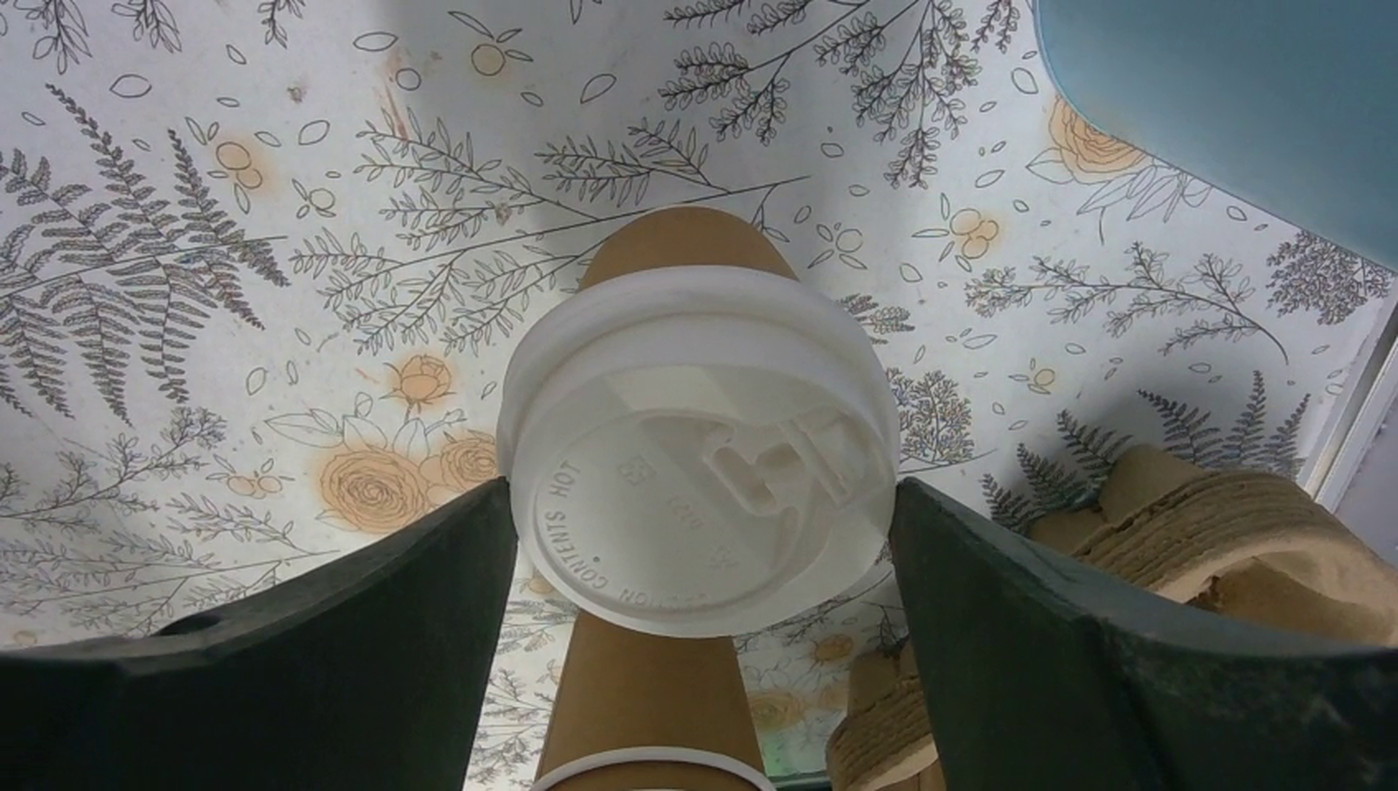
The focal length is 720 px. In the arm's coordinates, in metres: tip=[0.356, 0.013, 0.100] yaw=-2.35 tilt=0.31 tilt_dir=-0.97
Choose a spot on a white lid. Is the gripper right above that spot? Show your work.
White lid: at (699, 486)
Where the gripper would land: (701, 491)
Error right in the picture ≈ 0.000 m
Error up in the picture ≈ 0.006 m
Picture right, in the arm's axes = (cos(yaw), sin(yaw)) = (cos(-2.35), sin(-2.35)) = (-0.703, -0.711)
Picture up, in the arm's axes = (-sin(yaw), cos(yaw)) = (0.711, -0.703)
Move = error right * picture right + error up * picture up = 0.000 * (-0.703, -0.711) + 0.006 * (0.711, -0.703) = (0.004, -0.004) m
Goal = tip + move = (0.356, 0.013) + (0.004, -0.004) = (0.360, 0.009) m
Length of the move = sqrt(0.004^2 + (-0.004)^2) = 0.006 m
Lined up (within 0.02 m)? 0.006 < 0.02, so yes
